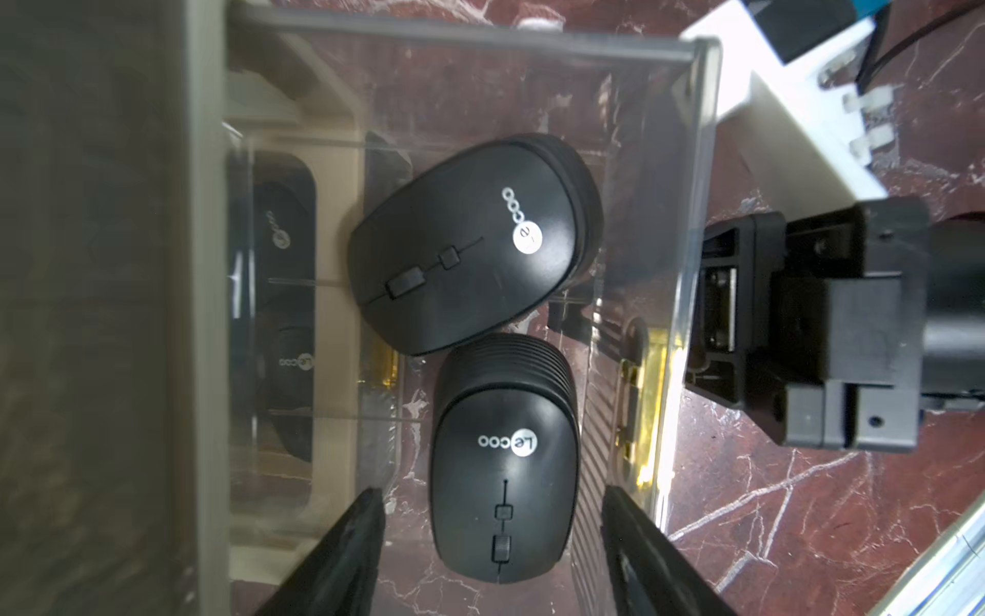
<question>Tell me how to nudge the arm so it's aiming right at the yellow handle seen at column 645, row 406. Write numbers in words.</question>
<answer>Two inches right / one inch up.</answer>
